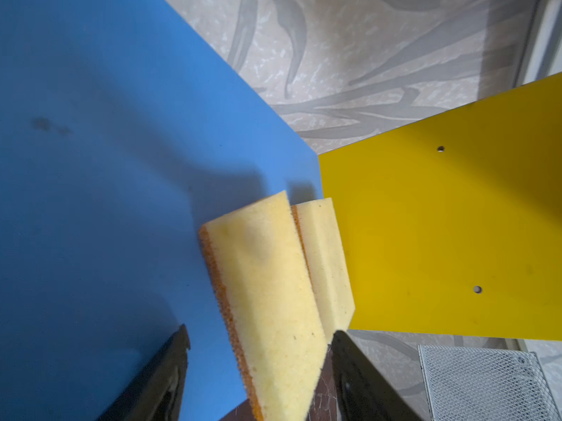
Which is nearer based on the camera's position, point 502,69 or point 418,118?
point 502,69

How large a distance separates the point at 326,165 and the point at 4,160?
0.960 ft

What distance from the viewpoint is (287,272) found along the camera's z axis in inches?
5.62

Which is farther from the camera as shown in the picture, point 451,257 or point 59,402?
point 451,257

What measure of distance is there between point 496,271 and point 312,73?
28.5 centimetres

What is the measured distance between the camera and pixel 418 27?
0.283 meters

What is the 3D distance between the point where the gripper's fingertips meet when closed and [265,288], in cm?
2.9

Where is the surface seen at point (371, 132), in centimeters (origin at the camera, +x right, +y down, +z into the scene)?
(15.0, -12.4, 41.6)

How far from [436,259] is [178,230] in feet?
0.799

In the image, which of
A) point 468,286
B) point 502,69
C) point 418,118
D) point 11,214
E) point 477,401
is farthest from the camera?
point 477,401

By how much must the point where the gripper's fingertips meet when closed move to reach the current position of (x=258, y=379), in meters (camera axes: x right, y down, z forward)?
(-0.001, 0.023, 0.016)

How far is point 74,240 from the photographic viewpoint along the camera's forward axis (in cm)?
7.0

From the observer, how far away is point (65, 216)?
0.069m

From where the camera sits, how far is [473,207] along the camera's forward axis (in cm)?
23.9

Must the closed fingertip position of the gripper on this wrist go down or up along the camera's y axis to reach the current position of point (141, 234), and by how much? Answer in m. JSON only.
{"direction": "up", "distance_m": 0.042}

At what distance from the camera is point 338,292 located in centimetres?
22.3

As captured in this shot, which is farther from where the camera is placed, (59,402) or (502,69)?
(502,69)

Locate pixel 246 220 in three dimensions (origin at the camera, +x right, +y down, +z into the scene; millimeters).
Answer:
(-18, 5, 115)

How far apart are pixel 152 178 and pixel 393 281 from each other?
248mm

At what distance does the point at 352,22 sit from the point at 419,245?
240 millimetres

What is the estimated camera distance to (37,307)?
0.197 feet

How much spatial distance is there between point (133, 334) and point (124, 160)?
0.203ft

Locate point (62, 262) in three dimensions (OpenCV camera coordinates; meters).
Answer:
(-0.067, 0.015, 0.067)

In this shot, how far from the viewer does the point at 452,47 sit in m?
0.302

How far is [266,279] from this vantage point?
12.1cm

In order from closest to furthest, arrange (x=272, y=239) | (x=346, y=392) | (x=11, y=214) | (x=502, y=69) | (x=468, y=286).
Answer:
(x=11, y=214) < (x=346, y=392) < (x=272, y=239) < (x=468, y=286) < (x=502, y=69)

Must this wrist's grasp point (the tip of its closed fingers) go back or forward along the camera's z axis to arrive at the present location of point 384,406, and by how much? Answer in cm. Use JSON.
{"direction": "back", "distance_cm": 3.2}
